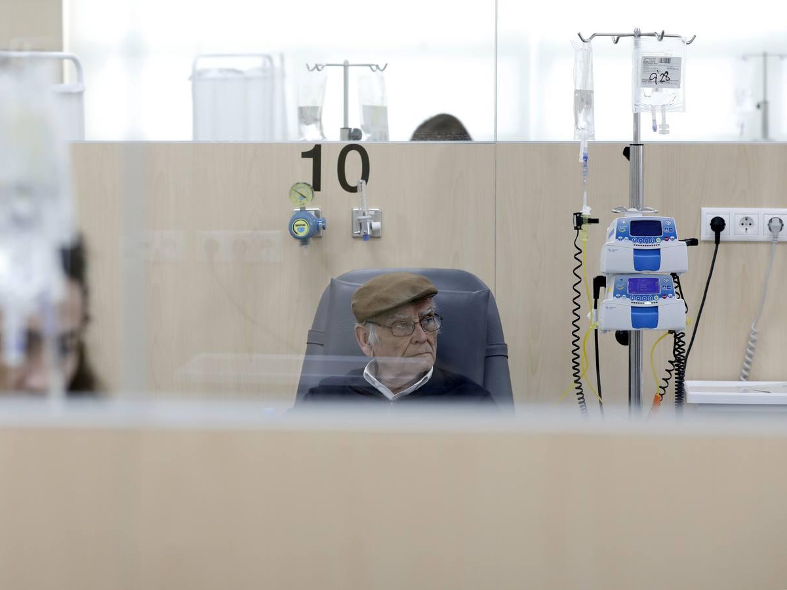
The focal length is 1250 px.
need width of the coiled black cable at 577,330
My estimate is 0.02 m.
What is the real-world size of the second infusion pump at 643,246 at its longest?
About 0.18 m.
